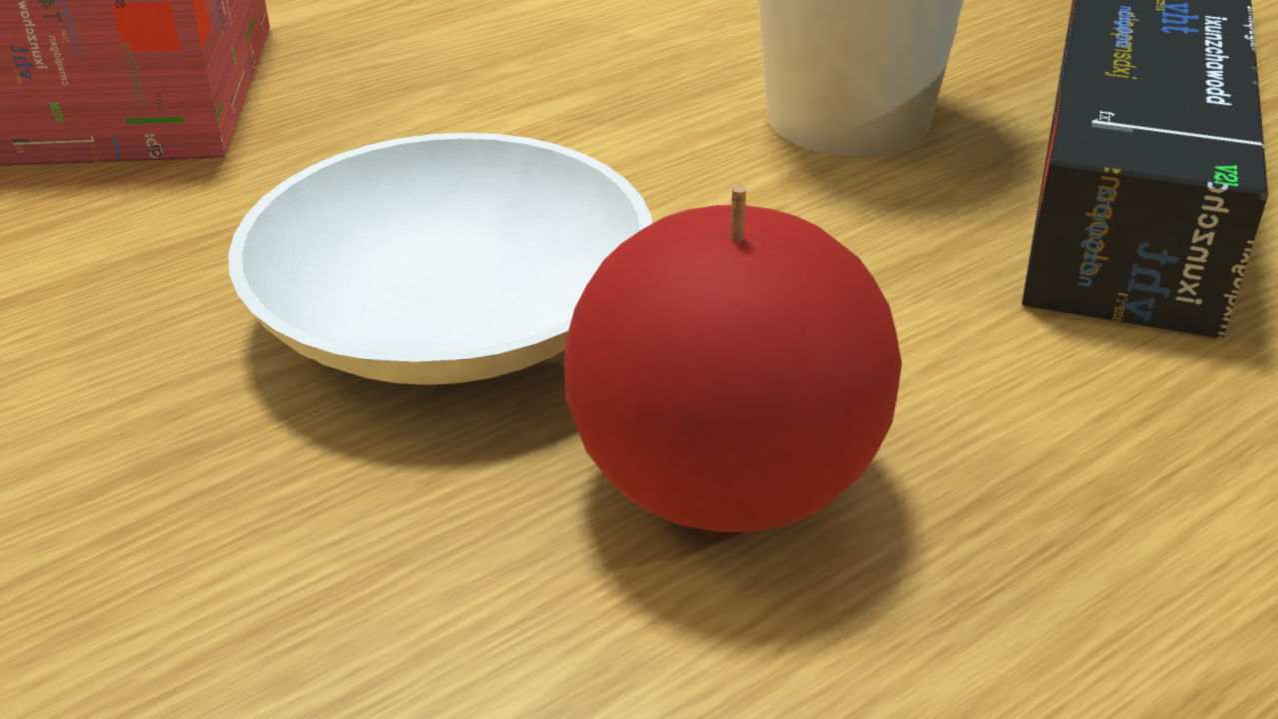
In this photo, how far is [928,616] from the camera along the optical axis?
25.5 centimetres

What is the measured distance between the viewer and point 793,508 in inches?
9.85

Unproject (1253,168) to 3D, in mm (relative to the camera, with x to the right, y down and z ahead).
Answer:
(136, -42, 306)

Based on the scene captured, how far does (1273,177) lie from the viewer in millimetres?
382

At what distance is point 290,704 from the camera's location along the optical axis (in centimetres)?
24.0

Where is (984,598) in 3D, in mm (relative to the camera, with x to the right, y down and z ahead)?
(65, 45, 259)

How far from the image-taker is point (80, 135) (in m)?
0.386

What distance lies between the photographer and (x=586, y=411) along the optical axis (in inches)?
9.93

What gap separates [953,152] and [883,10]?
53mm

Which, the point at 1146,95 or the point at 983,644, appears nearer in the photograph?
the point at 983,644

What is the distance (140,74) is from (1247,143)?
0.283 meters

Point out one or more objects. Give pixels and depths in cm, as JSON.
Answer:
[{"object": "bowl", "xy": [432, 255], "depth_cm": 34.6}]

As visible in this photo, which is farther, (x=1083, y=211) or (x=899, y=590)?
(x=1083, y=211)

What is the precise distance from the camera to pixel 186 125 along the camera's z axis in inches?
15.20

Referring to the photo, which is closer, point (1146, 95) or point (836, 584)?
point (836, 584)

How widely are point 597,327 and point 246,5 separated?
238mm

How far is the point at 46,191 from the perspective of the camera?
379 millimetres

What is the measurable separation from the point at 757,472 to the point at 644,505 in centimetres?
2.7
